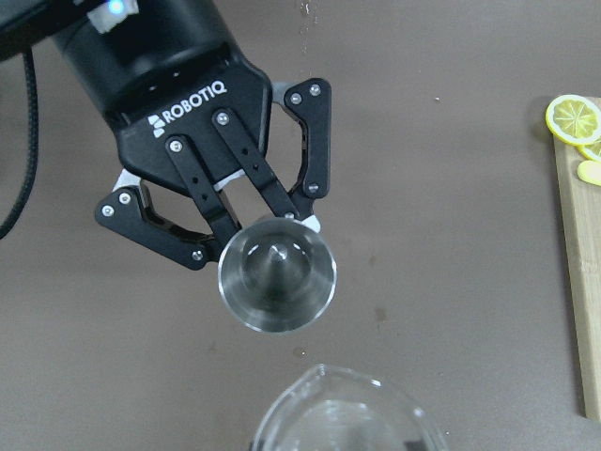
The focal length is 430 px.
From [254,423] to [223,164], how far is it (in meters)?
0.269

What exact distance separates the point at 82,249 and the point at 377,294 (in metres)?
0.276

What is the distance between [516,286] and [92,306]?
40.3 centimetres

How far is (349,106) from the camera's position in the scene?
0.453 metres

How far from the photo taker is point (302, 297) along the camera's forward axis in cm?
18.4

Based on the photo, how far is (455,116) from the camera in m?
0.464

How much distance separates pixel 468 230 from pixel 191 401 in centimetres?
30.9

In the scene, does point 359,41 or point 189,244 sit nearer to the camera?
point 189,244

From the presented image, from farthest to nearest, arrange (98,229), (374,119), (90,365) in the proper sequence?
(374,119), (98,229), (90,365)

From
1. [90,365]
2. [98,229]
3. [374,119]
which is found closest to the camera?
[90,365]

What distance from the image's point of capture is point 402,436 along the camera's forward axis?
38.9cm

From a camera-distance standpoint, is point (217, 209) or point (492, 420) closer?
point (217, 209)

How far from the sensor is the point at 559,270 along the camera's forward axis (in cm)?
44.0

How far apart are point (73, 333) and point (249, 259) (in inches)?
10.85

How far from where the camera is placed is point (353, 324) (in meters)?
0.408

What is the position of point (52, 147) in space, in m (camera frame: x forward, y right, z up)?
(0.411, -0.236, 0.073)

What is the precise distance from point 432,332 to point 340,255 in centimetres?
11.4

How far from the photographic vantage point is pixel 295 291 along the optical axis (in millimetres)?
186

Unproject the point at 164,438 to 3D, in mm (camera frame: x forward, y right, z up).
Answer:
(370, -117, -183)

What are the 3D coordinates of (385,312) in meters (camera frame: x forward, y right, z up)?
(0.413, 0.080, -0.084)

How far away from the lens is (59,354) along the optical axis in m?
0.375

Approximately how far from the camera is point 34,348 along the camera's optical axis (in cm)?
37.4

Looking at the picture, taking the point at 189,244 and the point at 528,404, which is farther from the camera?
the point at 528,404
